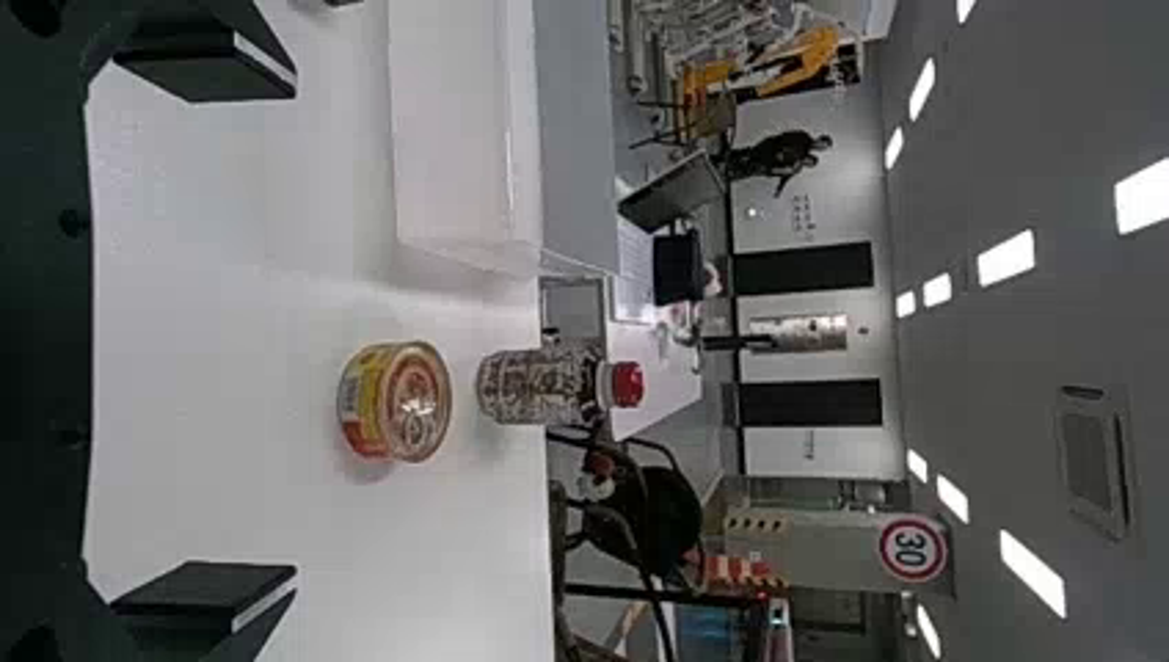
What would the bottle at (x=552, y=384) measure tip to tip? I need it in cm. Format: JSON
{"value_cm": 14.0}

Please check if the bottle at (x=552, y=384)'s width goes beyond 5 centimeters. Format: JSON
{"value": true}

